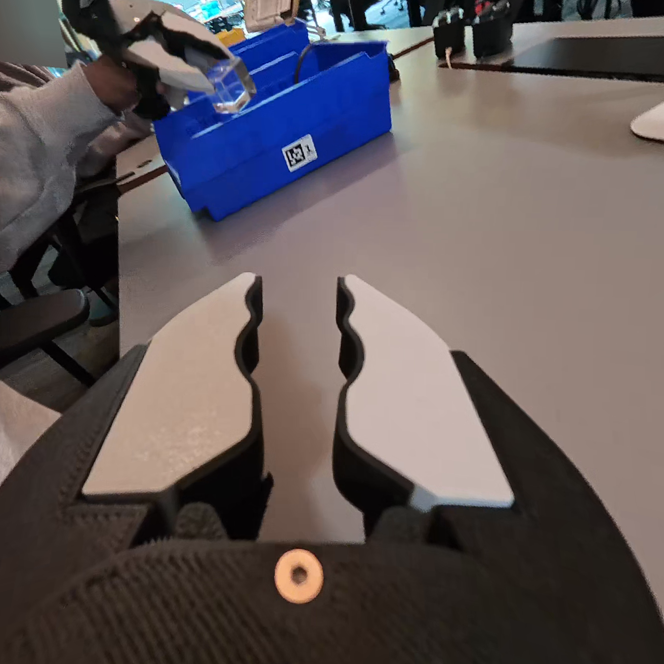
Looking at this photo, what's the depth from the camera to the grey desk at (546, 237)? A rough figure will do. 12in
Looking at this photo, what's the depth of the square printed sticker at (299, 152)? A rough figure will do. 18in
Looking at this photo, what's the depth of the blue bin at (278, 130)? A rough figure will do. 17in
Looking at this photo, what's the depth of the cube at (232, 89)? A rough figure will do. 16in
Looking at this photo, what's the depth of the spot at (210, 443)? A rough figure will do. 3in
